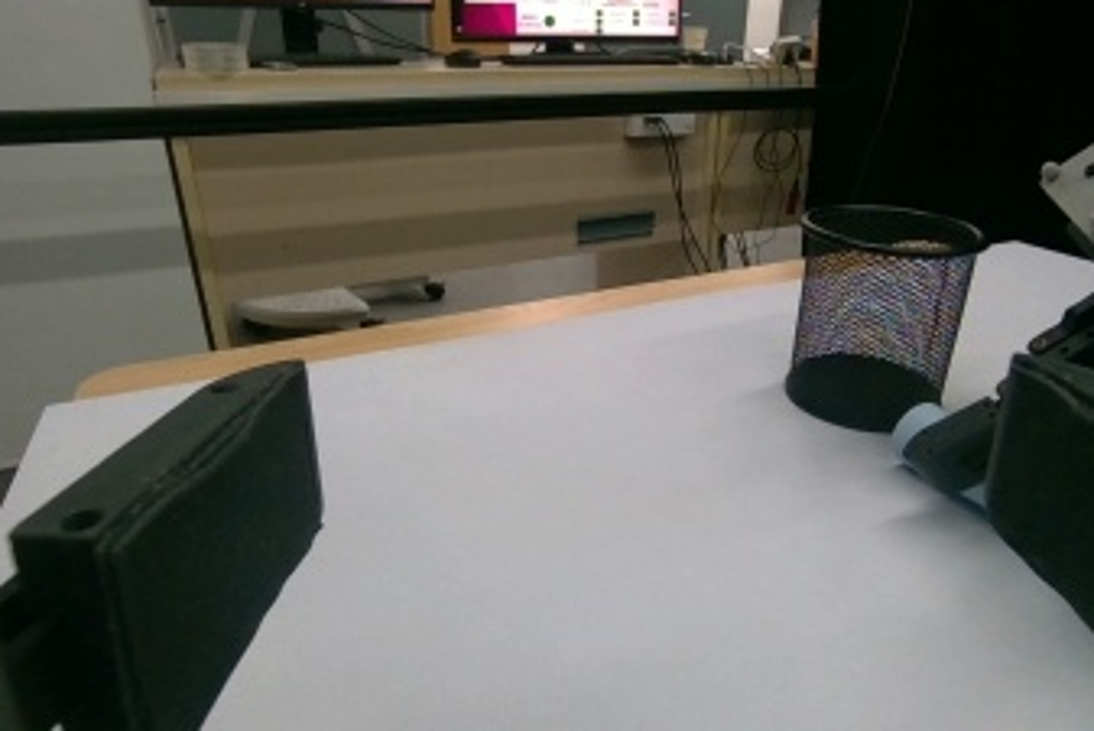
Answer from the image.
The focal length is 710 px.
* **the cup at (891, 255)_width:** 75 mm
